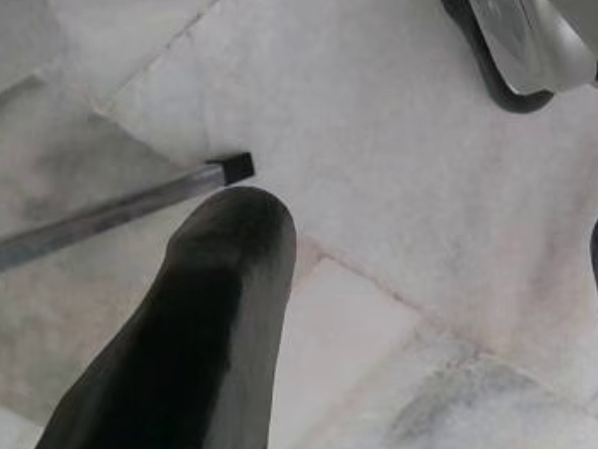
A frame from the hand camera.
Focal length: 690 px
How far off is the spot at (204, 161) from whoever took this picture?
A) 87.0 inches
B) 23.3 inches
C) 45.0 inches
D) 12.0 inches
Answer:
B
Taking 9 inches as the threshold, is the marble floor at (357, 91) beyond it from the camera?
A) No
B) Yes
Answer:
B
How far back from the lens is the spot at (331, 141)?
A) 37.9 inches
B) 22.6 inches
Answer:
B
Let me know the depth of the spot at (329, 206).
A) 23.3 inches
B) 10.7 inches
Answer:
A
